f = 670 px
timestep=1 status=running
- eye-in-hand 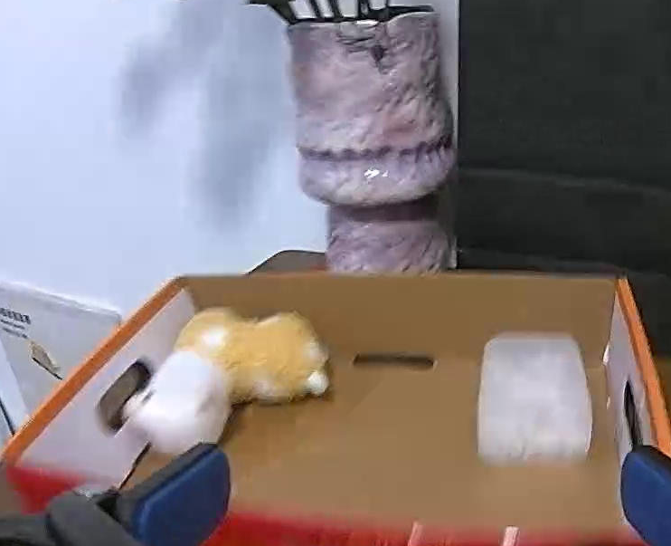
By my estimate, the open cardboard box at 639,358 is 32.4 centimetres from the camera.
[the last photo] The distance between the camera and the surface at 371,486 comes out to 35.7 centimetres.
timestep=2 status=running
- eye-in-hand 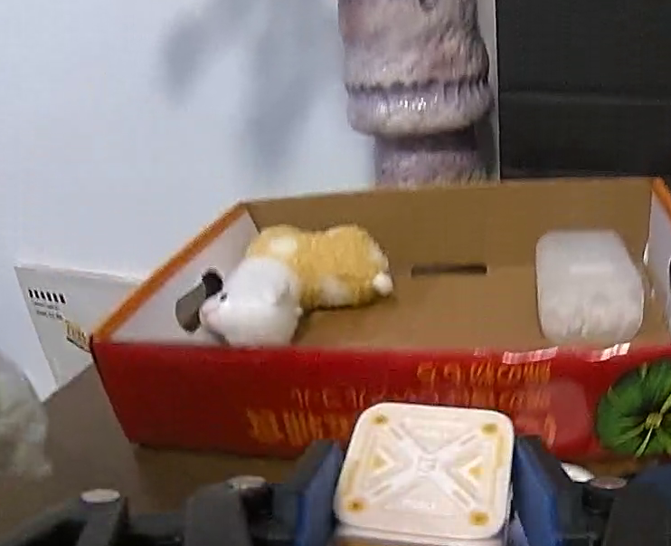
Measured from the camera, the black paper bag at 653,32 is 42.7 centimetres away.
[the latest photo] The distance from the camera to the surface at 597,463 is 28.3 centimetres.
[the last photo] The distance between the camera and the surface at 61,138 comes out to 97.7 centimetres.
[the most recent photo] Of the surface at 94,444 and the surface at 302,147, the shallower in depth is the surface at 94,444.
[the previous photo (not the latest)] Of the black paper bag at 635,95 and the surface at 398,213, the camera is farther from the surface at 398,213.
